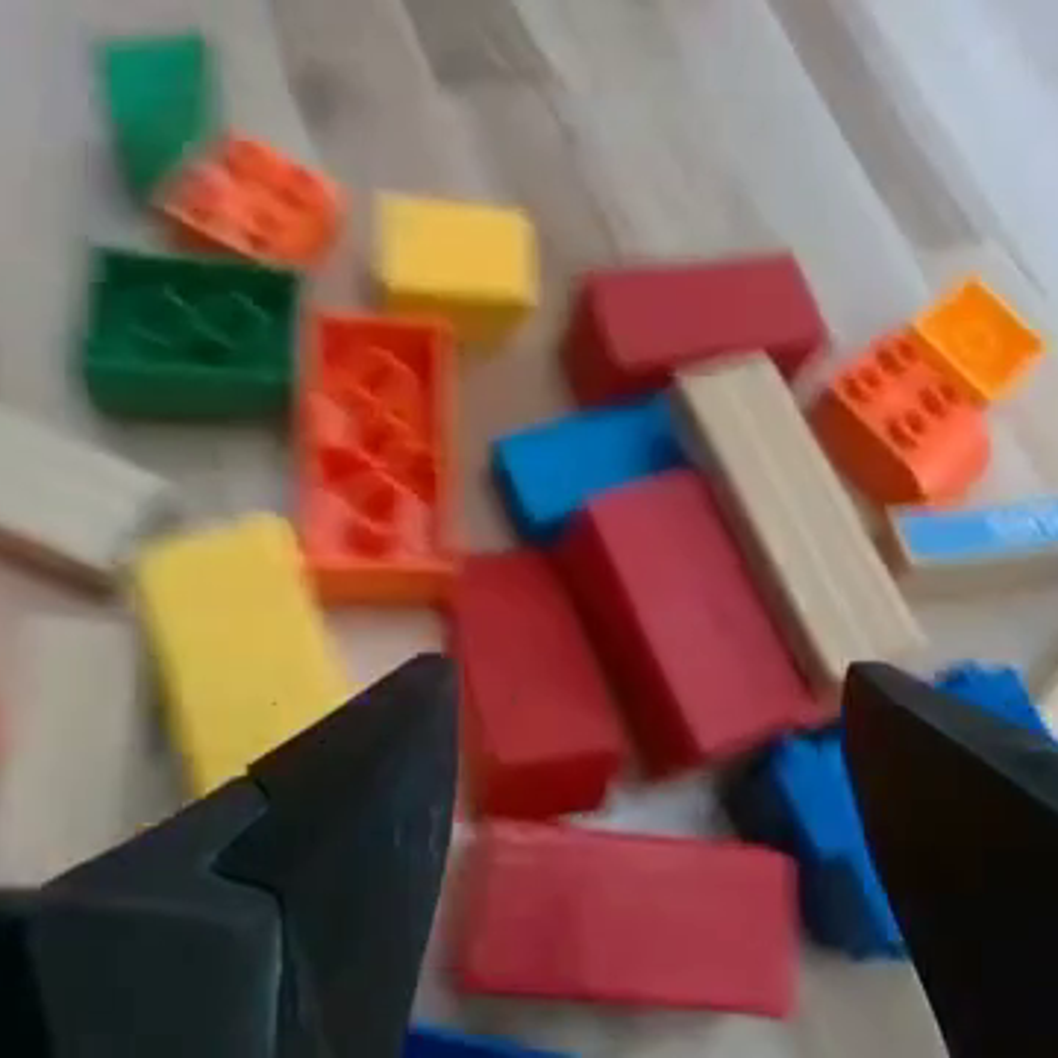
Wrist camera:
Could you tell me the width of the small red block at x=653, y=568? 36 mm
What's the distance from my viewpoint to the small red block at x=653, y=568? 203 mm
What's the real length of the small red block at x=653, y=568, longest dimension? 61 mm
